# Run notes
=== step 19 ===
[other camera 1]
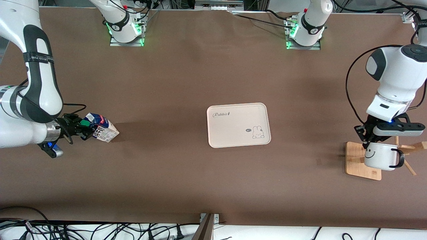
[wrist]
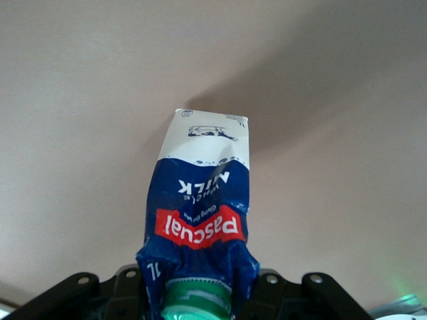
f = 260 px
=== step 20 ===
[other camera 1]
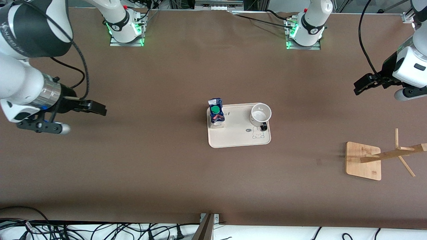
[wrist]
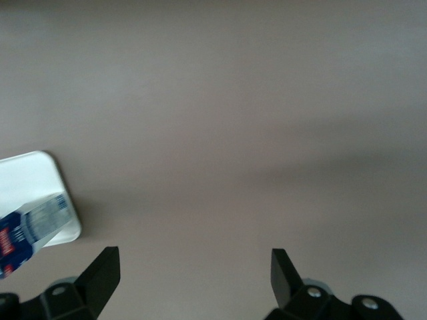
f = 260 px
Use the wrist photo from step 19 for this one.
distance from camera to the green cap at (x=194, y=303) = 10.0 centimeters
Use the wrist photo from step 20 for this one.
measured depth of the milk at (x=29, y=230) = 48.3 centimeters
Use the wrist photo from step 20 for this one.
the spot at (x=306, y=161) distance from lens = 52.4 centimeters
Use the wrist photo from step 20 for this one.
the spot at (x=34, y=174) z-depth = 57.3 centimeters
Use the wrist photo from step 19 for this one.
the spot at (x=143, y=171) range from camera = 32.6 centimeters
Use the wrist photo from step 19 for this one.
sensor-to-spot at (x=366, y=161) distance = 33.4 centimeters
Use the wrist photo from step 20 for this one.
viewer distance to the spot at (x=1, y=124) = 55.1 centimeters
